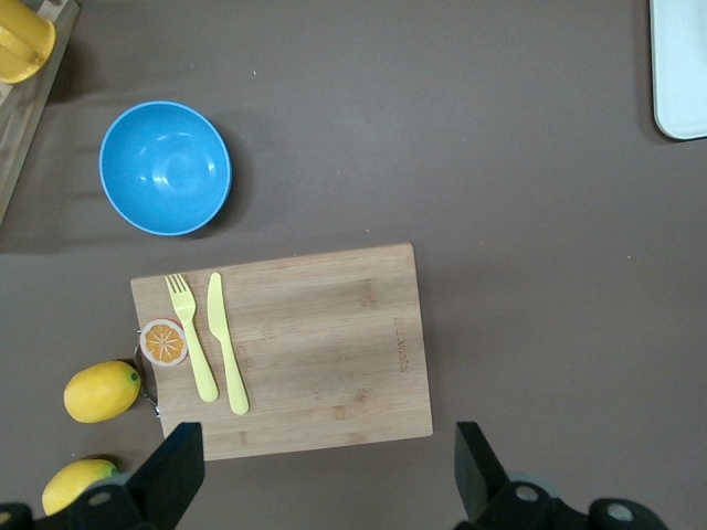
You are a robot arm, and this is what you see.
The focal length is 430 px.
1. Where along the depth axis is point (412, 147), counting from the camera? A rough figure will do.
about 48 centimetres
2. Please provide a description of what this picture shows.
The picture shows a grey surface viewed from above, holding a wooden board with a pale yellow fork and knife and an orange slice, along with a blue bowl, two lemons, part of a yellow mug and a light-coloured tray, with black gripper fingers at the lower edge.
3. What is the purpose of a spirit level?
A spirit level is used to check whether a surface is perfectly horizontal or vertical.
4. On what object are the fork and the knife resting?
The fork and the knife are resting on the wooden board.
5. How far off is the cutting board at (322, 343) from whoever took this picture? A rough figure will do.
about 51 centimetres
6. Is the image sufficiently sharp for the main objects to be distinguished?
Yes, the image is sharp enough for the main objects to be seen clearly.
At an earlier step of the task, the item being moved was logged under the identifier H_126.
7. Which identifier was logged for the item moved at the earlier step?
H_126
